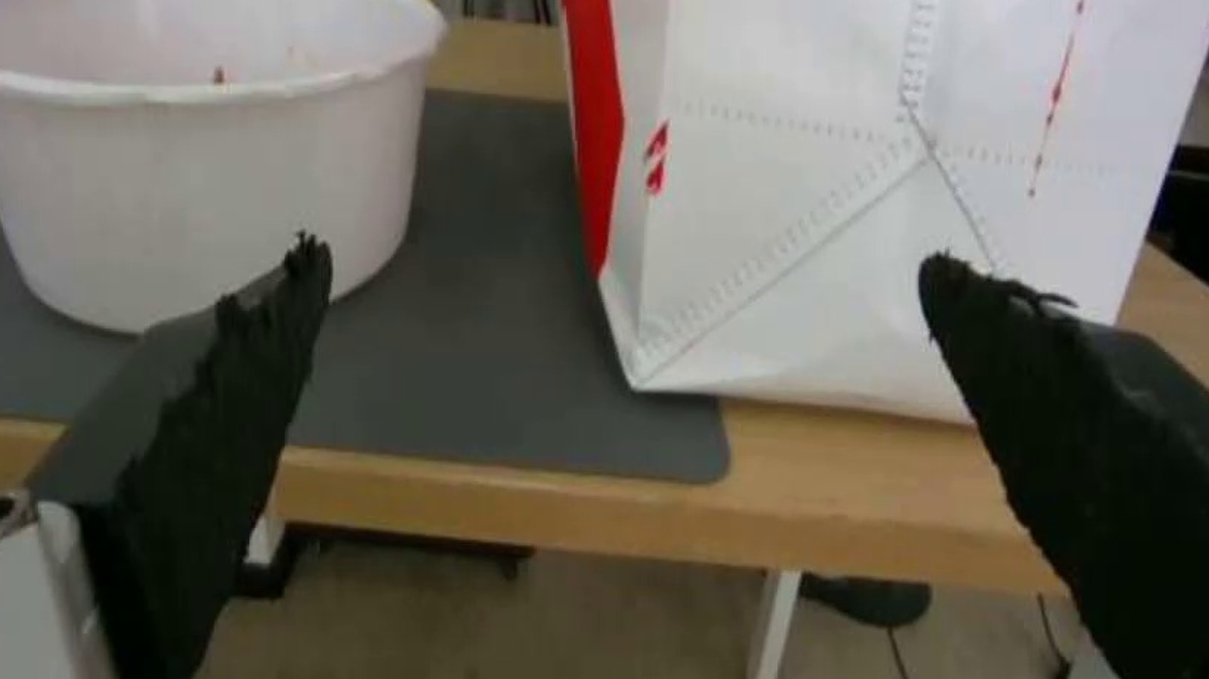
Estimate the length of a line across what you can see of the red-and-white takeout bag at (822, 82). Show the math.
Real size ~ 24.9 cm
Edges: (570, 82), (1196, 82)
Apparent size = 1196 - 570 = 626 px
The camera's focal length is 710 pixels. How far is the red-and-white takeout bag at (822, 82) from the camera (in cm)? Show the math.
Depth = focal length * real size / apparent size = 710 * 24.9 / 626 = 28.2 cm
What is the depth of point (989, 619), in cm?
139.6
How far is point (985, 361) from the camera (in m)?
0.11
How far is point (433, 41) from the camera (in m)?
0.35
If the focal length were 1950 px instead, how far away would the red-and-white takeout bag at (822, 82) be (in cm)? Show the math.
Depth = focal length * real size / apparent size = 1950 * 24.9 / 626 = 77.6 cm
